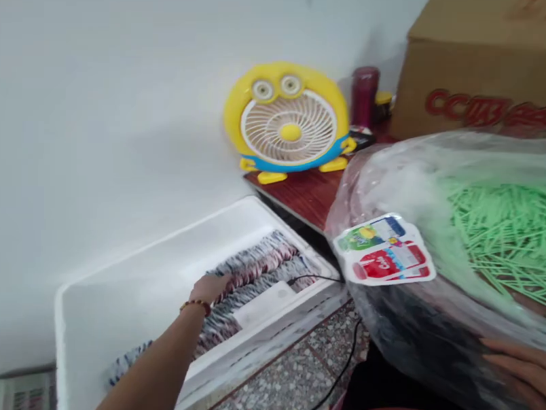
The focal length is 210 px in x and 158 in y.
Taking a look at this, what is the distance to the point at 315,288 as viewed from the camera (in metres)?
0.426

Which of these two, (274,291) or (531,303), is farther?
(274,291)

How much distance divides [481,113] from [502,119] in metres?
0.038

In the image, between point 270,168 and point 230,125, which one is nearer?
point 230,125

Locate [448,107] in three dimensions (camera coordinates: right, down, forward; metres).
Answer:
(0.351, -0.263, 0.388)

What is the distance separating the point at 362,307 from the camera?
0.296 meters

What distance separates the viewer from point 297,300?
42.3cm

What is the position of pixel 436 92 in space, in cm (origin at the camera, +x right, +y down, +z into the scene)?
(32.4, -29.8, 38.9)

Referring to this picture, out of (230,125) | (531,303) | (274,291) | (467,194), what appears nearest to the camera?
(531,303)

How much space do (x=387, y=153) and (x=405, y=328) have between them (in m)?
0.377

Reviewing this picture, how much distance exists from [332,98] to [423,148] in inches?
7.91

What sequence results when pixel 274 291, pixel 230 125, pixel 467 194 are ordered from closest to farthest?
pixel 467 194
pixel 230 125
pixel 274 291

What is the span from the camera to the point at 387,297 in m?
0.313

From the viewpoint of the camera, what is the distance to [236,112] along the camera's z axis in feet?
1.368

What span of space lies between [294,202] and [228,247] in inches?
13.80

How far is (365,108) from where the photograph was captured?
1.797 feet

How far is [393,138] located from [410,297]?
1.812ft

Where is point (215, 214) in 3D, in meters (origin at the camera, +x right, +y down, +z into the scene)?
(-0.173, 0.041, 0.714)

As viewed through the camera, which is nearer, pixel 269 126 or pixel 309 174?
pixel 269 126

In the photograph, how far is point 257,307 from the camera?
1.570ft

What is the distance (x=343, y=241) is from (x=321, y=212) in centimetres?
11.0

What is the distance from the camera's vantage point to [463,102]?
0.355 metres

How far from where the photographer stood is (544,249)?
0.261m
